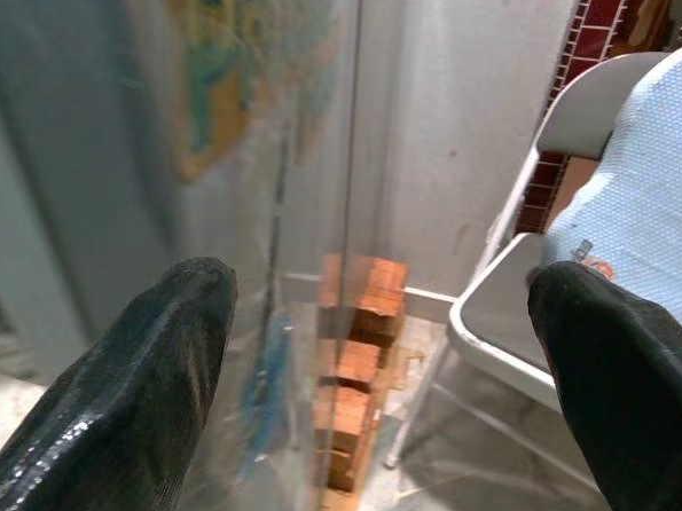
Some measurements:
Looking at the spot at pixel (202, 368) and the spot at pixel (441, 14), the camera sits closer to the spot at pixel (202, 368).
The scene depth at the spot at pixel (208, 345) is 3 inches.
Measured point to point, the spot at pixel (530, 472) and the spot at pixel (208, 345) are 40 inches apart.
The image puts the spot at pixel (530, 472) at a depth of 36 inches.
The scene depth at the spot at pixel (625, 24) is 31 inches.
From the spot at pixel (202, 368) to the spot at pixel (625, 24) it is 38 inches.
